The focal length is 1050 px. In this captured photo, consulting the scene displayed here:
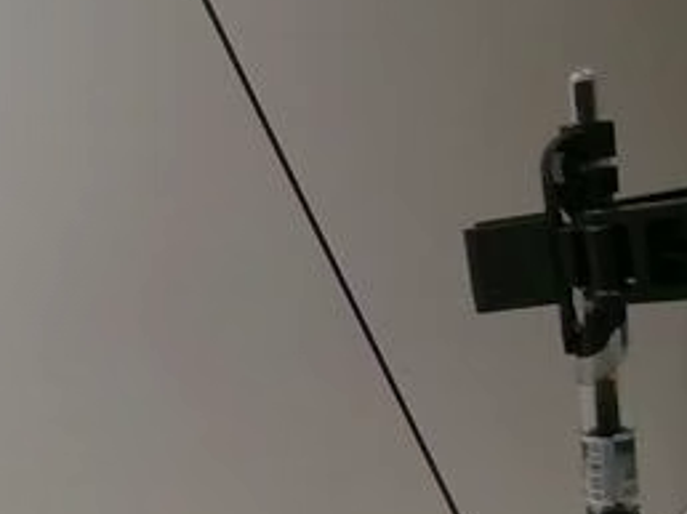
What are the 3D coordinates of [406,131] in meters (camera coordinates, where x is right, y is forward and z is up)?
(0.036, 0.629, 0.074)

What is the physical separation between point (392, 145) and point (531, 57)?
0.429ft

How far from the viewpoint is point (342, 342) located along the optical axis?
587 mm

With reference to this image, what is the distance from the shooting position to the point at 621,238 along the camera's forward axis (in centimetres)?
20.3

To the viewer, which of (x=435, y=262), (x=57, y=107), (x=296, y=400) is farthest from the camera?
(x=435, y=262)

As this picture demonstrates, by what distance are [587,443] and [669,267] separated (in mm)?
50

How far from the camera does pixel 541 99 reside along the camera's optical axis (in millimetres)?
691

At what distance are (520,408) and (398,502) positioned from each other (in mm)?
107

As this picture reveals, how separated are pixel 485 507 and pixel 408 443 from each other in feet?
0.225

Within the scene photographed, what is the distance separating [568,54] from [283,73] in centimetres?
22.1

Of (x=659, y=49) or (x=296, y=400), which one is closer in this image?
(x=296, y=400)

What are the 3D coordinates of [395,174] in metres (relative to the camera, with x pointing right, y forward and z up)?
(0.030, 0.621, 0.048)

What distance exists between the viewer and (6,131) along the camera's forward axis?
1.626ft

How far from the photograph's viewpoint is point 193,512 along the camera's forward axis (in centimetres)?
52.5

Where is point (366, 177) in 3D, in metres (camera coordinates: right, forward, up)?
(0.012, 0.609, 0.046)

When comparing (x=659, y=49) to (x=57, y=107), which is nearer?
(x=57, y=107)

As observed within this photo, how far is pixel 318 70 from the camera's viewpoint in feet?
1.969

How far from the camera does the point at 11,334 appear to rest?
1.592 feet

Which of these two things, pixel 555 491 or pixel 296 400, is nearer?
pixel 296 400

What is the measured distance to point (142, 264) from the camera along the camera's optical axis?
0.526m

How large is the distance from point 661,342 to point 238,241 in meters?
0.327

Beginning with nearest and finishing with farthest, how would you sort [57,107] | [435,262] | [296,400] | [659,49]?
[57,107]
[296,400]
[435,262]
[659,49]

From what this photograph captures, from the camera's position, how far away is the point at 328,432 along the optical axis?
0.575 meters
